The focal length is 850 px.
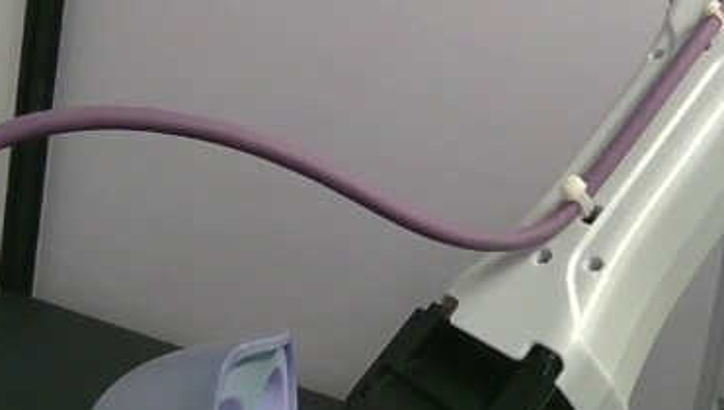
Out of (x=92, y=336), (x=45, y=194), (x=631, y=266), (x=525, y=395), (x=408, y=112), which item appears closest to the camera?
(x=525, y=395)

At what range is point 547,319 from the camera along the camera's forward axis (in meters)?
0.272

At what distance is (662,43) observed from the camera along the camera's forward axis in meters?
0.329

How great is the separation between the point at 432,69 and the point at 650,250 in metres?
0.551

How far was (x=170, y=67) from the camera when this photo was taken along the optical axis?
920mm

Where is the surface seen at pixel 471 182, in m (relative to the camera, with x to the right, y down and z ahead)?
(0.106, -0.022, 0.818)

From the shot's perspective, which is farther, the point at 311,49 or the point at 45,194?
the point at 45,194

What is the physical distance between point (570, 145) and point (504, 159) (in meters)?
0.063

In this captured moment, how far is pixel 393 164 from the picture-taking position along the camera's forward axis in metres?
0.843

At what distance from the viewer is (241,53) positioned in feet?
2.912

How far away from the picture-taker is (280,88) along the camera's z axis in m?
0.877

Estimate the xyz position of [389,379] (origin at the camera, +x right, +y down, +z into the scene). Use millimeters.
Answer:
(10, 60, 294)

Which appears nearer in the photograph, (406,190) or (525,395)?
(525,395)

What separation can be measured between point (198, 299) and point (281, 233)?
12.8 centimetres

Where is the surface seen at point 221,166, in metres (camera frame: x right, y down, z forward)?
(-0.149, -0.041, 0.911)

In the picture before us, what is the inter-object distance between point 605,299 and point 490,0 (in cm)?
56.3

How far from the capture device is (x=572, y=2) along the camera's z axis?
30.15 inches

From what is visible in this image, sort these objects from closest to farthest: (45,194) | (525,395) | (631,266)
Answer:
(525,395) → (631,266) → (45,194)

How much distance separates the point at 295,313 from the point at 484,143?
0.882 feet

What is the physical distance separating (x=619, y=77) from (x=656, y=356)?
0.259 meters

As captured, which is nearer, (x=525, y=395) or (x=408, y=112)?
(x=525, y=395)

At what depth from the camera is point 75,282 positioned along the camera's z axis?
39.24 inches

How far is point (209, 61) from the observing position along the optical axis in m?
0.902
